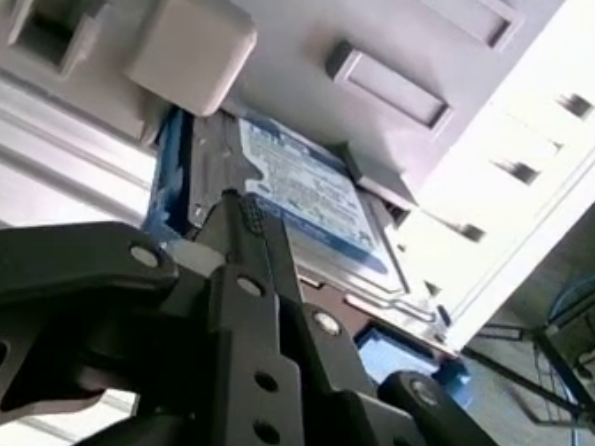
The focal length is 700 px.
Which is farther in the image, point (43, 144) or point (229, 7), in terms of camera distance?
point (43, 144)

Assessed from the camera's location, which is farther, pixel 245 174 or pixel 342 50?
pixel 342 50

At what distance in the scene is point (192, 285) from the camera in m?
0.123

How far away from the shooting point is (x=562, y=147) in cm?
37.9

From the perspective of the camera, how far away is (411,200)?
33.6cm

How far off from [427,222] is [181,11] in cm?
23.3

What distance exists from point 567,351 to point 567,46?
1.208m

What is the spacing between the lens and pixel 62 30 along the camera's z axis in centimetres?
30.0

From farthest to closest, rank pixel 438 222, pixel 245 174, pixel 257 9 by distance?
pixel 438 222
pixel 257 9
pixel 245 174

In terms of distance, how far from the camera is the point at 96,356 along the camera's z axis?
0.350ft

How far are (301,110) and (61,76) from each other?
0.376 feet

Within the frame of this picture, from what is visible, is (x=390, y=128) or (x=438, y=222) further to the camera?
(x=438, y=222)

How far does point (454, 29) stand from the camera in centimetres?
33.4

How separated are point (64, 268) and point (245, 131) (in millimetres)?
201

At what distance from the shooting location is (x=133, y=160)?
0.351 m

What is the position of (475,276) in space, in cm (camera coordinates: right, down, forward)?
(9.8, 3.1, 40.8)

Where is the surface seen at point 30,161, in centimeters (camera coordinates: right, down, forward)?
(-13.5, -3.2, 34.4)

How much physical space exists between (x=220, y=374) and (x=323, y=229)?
0.535 ft

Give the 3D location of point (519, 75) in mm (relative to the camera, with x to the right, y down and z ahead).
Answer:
(104, -69, 358)

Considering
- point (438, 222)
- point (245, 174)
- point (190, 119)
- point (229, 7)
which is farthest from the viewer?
point (438, 222)

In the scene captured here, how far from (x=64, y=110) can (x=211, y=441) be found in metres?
0.288

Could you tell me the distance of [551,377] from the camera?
1.414 meters

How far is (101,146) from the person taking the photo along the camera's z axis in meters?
0.346
